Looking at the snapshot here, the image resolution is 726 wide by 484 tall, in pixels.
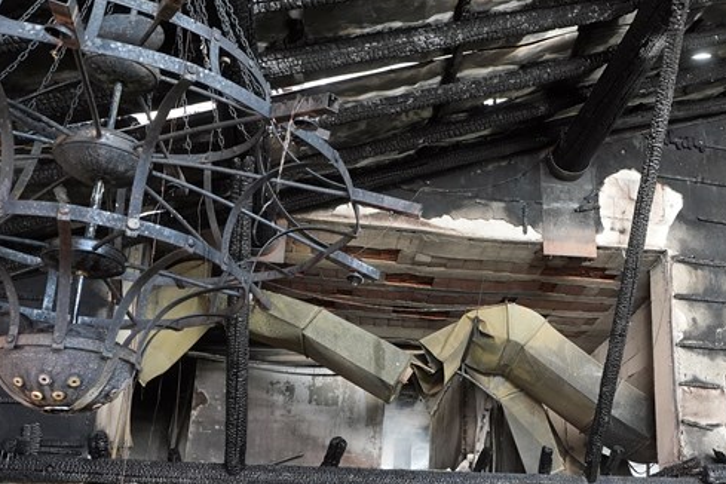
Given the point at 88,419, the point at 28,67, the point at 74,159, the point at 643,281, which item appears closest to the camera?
the point at 74,159

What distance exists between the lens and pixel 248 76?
3.10 metres

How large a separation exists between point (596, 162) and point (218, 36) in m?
5.78

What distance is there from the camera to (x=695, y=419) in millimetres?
6933

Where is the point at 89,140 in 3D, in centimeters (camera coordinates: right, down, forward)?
(-73, -27, 267)

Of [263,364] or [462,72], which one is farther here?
[263,364]

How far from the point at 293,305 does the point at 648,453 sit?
3.37 m

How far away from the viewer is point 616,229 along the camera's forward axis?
756 centimetres

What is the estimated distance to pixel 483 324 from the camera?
679cm

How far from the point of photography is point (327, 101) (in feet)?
8.65

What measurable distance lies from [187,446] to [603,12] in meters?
7.58

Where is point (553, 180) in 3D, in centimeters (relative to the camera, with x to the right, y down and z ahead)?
(170, -55, 768)

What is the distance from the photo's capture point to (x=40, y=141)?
291 cm

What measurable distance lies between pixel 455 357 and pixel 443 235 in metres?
1.15

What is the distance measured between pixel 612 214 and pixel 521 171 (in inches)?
35.4

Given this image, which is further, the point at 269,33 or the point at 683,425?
the point at 683,425

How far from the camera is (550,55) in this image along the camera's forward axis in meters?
6.71

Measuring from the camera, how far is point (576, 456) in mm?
8232

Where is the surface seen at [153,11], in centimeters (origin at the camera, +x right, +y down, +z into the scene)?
(-59, -68, 287)

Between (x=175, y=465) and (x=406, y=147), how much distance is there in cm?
286

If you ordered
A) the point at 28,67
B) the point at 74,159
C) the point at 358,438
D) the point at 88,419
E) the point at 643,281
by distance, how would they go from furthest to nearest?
the point at 358,438
the point at 643,281
the point at 88,419
the point at 28,67
the point at 74,159

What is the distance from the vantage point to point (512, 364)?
22.9 ft

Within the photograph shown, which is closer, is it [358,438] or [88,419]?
[88,419]
